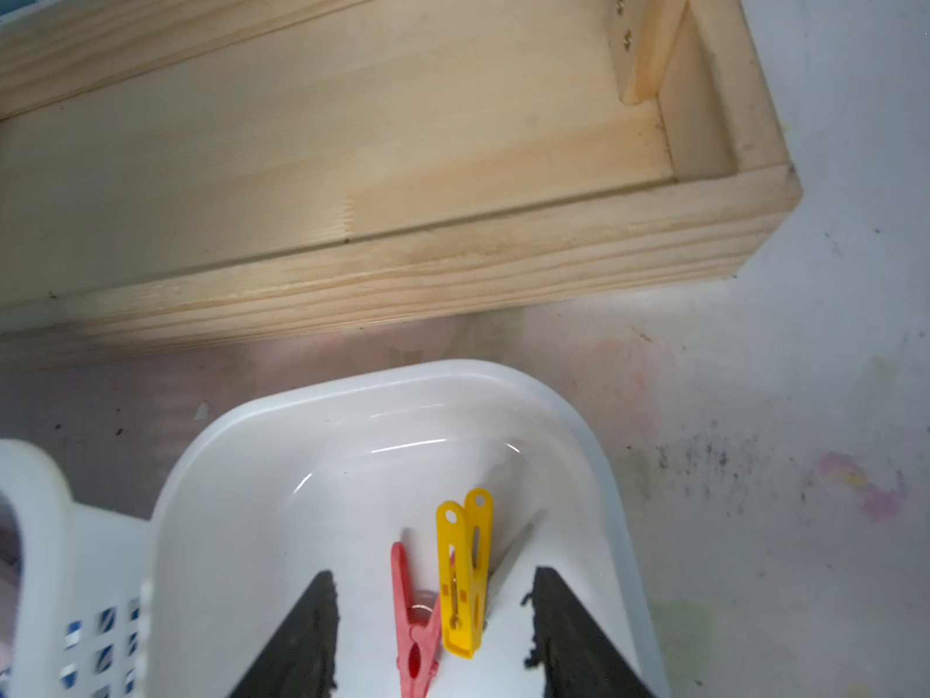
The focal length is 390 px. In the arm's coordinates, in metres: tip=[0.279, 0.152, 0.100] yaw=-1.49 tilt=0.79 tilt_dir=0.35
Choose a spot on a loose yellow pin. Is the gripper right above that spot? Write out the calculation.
Loose yellow pin: at (459, 580)
Where the gripper would land: (465, 554)
Offset right in the image ≈ -0.003 m
Offset up in the image ≈ -0.009 m
Image right, in the arm's axes = (cos(yaw), sin(yaw)) = (cos(-1.49), sin(-1.49)) = (0.081, -0.997)
Image up, in the arm's axes = (-sin(yaw), cos(yaw)) = (0.997, 0.081)
Move = offset right × image right + offset up × image up = -0.003 × (0.081, -0.997) + (-0.009) × (0.997, 0.081) = (-0.009, 0.002) m
New position = tip + move = (0.279, 0.152) + (-0.009, 0.002) = (0.270, 0.154) m
Distance to move = √((-0.009)² + 0.002²) = 0.009 m
Lined up (within 0.02 m)? 0.009 < 0.02, so yes
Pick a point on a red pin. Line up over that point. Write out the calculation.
Red pin: at (414, 630)
Where the gripper would land: (465, 554)
Offset right in the image ≈ -0.025 m
Offset up in the image ≈ -0.030 m
Image right, in the arm's axes = (cos(yaw), sin(yaw)) = (cos(-1.49), sin(-1.49)) = (0.081, -0.997)
Image up, in the arm's axes = (-sin(yaw), cos(yaw)) = (0.997, 0.081)
Move = offset right × image right + offset up × image up = -0.025 × (0.081, -0.997) + (-0.030) × (0.997, 0.081) = (-0.032, 0.022) m
New position = tip + move = (0.279, 0.152) + (-0.032, 0.022) = (0.247, 0.174) m
Distance to move = √((-0.032)² + 0.022²) = 0.039 m
Lined up to begin with (within 0.02 m)? 0.039 ≥ 0.02, so no
